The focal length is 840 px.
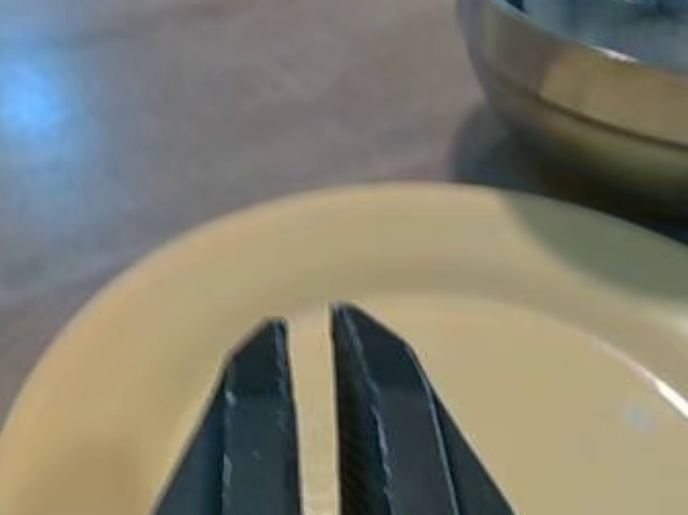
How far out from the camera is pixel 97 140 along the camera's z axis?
31.1 centimetres

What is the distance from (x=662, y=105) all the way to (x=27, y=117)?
9.15 inches

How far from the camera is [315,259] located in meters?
0.242

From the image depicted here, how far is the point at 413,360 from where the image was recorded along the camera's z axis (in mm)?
93

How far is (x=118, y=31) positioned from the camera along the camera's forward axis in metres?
0.384

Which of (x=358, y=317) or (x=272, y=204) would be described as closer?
(x=358, y=317)

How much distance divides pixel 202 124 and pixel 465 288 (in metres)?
0.135

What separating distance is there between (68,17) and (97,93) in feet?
0.270

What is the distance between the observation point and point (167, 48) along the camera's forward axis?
0.371 metres

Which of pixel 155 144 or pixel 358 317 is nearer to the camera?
pixel 358 317

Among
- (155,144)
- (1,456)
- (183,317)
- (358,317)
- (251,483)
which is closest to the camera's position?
(251,483)

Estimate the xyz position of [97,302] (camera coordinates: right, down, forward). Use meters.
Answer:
(-0.066, 0.012, 0.217)

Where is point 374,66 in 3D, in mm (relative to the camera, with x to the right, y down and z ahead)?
(12, -82, 357)

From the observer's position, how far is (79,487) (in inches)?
7.01

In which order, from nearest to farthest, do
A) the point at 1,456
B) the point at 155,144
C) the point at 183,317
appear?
1. the point at 1,456
2. the point at 183,317
3. the point at 155,144

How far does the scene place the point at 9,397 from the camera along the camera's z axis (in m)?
0.208

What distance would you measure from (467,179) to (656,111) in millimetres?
70

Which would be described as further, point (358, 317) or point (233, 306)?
point (233, 306)

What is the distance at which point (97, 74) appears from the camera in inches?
13.86

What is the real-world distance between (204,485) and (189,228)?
0.197 metres

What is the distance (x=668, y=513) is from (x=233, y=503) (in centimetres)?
15.0

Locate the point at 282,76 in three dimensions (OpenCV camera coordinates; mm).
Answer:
(-27, -77, 351)

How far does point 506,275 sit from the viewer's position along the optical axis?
0.242 metres
